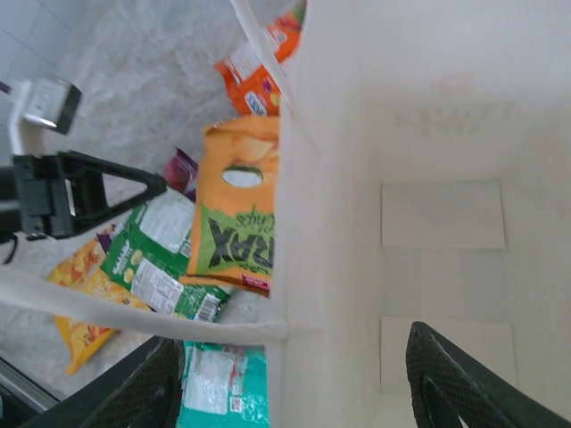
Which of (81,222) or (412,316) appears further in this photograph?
(412,316)

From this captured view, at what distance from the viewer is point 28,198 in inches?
10.06

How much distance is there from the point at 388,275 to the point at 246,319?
0.16 metres

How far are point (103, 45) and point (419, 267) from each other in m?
0.63

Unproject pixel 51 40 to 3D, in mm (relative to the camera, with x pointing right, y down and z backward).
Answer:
(-473, -347, -687)

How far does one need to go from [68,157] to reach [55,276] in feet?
0.91

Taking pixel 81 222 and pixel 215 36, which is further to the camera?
pixel 215 36

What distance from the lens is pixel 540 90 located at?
0.21 meters

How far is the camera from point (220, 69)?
1.533 ft

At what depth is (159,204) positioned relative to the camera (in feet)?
1.28

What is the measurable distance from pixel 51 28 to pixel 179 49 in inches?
13.96

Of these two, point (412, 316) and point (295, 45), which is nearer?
point (412, 316)

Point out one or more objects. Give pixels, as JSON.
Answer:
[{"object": "white handle", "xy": [116, 312]}]

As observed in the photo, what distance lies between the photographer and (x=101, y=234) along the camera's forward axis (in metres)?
0.44

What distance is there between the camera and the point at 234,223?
33.2 cm

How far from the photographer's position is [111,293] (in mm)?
413

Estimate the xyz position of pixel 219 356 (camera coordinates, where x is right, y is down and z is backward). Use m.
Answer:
(-0.072, 0.146, -0.358)

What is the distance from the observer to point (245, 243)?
329 mm
